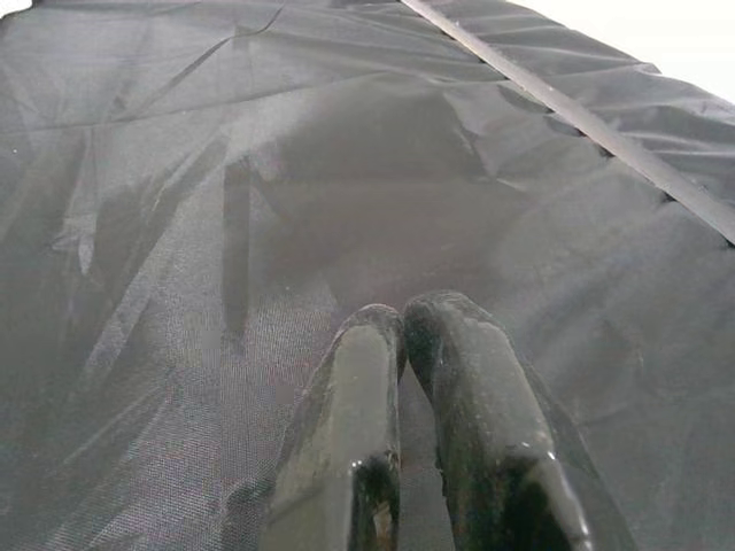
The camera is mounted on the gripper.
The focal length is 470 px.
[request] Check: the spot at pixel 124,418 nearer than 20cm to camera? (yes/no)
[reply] yes
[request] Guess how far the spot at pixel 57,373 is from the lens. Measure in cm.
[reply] 12
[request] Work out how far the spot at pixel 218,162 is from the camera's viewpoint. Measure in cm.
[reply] 18
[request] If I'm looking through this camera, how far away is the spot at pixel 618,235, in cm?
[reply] 16
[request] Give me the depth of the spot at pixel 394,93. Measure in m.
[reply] 0.21
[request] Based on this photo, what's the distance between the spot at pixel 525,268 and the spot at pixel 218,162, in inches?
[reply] 5
